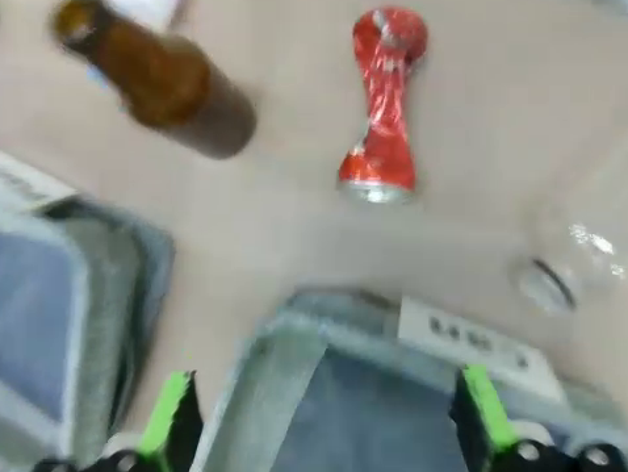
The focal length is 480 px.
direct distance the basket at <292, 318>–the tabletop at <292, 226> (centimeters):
11
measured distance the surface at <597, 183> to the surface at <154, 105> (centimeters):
31
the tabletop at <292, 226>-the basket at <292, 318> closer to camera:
basket
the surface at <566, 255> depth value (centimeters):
32
